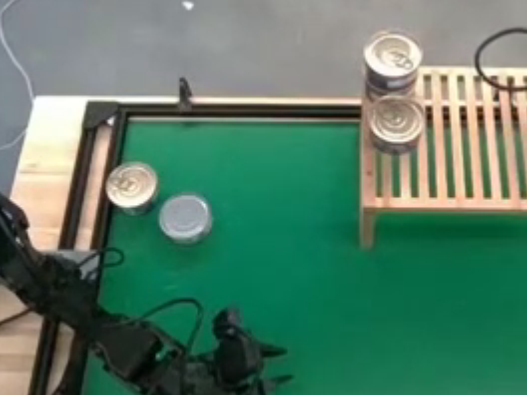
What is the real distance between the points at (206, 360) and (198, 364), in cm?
1.2
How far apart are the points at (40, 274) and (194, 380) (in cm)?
21.9
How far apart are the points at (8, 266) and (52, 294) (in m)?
0.055
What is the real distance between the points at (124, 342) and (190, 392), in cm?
10.3
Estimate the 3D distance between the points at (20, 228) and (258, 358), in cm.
33.5
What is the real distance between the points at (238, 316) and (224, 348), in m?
0.069
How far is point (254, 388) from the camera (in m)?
0.882
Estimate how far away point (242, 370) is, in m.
0.830
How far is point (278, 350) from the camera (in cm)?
94.8
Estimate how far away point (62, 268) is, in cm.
90.4
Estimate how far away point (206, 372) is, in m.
0.849
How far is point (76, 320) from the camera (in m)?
0.727
